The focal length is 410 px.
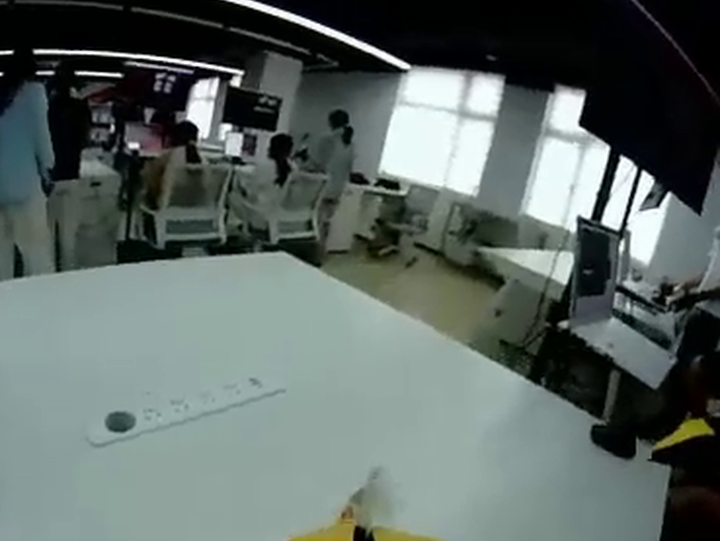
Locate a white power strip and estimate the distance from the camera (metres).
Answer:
(184, 411), 0.476 metres

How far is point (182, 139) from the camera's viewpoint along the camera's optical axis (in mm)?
2527

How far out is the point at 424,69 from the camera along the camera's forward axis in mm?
5457

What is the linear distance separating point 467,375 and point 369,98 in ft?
19.771

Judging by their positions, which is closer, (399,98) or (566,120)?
(566,120)

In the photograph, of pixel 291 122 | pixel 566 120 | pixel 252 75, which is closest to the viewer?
pixel 566 120

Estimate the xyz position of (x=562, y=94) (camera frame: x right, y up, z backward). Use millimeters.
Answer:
(2440, 2245, -4331)

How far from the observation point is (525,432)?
590 mm

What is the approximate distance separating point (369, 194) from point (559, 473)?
4.442m

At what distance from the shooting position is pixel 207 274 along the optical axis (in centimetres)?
97.2

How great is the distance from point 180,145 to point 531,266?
7.620ft

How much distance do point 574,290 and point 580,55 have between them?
3.939 m

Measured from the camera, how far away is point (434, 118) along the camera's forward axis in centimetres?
542.1

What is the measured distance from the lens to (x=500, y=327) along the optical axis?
328.9cm

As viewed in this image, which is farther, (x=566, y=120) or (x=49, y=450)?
(x=566, y=120)

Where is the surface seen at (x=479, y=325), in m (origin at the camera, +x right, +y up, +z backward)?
(0.994, -0.439, -3.336)

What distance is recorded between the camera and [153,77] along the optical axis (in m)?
2.728

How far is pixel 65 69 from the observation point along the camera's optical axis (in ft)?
6.251
